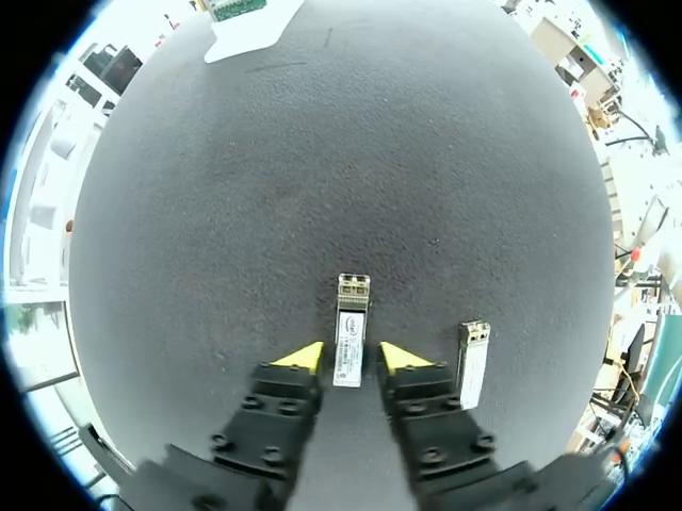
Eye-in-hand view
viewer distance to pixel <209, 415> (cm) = 9.9
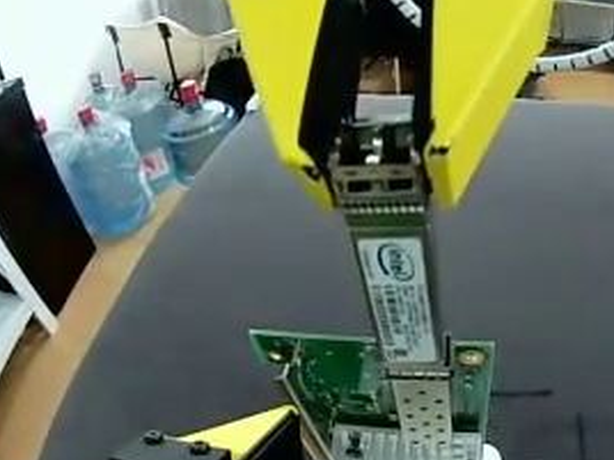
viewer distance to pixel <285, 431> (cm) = 10.2
